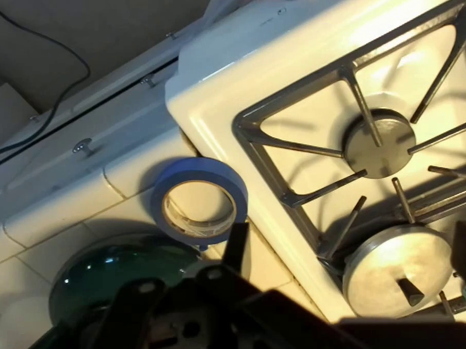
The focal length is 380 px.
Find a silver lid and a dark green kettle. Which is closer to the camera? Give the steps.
Silver lid: pixel (394, 273), depth ~ 48.7 cm
Dark green kettle: pixel (121, 267), depth ~ 40.8 cm
Depths: 40.8 < 48.7
Closer: dark green kettle
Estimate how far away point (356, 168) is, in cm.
44.0
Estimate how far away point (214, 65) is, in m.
0.370
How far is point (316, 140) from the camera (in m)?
0.434
